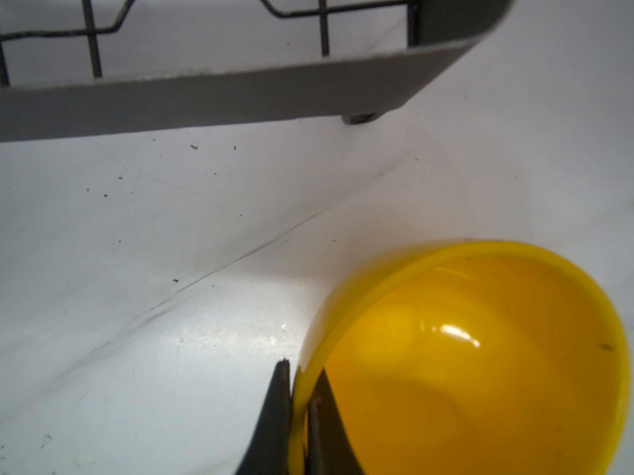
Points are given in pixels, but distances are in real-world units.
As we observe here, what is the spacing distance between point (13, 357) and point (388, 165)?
22.7 centimetres

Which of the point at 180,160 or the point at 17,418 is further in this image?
the point at 17,418

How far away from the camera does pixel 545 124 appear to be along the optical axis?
0.436ft

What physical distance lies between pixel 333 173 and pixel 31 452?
234 millimetres

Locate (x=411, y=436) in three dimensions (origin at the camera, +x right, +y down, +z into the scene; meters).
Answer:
(0.042, 0.083, 0.127)

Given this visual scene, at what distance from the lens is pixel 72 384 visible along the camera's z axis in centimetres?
14.3

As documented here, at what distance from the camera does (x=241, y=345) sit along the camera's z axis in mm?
146

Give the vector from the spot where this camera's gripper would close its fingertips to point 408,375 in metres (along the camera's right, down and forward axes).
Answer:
(0.052, 0.016, 0.039)

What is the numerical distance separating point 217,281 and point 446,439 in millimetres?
126

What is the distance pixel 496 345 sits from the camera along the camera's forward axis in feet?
0.41

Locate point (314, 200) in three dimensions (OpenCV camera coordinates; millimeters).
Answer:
(-2, -18, 133)

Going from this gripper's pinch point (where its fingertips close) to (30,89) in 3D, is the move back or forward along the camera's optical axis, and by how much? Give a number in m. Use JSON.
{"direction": "back", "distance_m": 0.046}

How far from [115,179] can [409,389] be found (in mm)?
173

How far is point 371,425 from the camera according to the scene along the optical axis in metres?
0.12

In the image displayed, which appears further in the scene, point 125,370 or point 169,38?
point 125,370

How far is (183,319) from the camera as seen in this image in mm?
141

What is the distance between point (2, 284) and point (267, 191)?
0.15m

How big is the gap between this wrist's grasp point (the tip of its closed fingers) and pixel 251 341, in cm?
5.7

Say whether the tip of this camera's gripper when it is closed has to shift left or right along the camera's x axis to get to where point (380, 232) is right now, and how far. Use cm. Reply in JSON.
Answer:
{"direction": "right", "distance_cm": 4.1}

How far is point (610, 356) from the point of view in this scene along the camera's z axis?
9.2 cm

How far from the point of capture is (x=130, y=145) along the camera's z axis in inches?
4.78

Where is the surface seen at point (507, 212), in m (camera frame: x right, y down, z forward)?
(0.093, -0.012, 0.140)

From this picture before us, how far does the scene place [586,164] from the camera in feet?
0.45

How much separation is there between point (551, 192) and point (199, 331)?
0.629 ft
